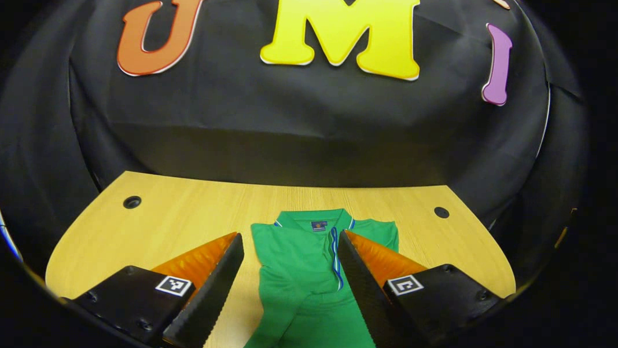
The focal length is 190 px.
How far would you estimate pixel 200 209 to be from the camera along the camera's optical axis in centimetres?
38.1

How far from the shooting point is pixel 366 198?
18.67 inches

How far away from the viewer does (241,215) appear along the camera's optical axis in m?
0.39

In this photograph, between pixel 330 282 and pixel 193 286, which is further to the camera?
pixel 330 282

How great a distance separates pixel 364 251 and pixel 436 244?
1.255 feet

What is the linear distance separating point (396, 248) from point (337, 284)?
0.15 meters

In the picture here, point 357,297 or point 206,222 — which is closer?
point 357,297

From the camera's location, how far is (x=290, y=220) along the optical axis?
381 mm

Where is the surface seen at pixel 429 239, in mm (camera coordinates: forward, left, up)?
(355, -292, -182)

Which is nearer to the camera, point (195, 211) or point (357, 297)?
point (357, 297)

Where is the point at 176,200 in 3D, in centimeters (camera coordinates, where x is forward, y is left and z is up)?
(39.0, 34.5, -8.3)

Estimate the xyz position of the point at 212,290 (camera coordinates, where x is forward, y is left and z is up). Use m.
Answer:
(0.064, 0.046, -0.066)

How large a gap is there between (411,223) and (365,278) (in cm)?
40.4

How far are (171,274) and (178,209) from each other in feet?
1.29

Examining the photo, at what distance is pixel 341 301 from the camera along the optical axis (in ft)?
0.74

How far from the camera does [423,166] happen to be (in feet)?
1.52

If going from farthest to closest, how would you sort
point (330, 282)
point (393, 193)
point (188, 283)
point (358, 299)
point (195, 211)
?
1. point (393, 193)
2. point (195, 211)
3. point (330, 282)
4. point (358, 299)
5. point (188, 283)

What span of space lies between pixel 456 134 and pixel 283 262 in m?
0.56

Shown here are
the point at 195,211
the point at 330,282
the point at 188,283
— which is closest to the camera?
the point at 188,283

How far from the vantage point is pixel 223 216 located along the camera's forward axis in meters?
0.38

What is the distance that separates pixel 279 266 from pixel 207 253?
21.7 cm

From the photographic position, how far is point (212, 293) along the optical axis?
2.53 inches

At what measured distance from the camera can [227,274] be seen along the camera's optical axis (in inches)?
3.52
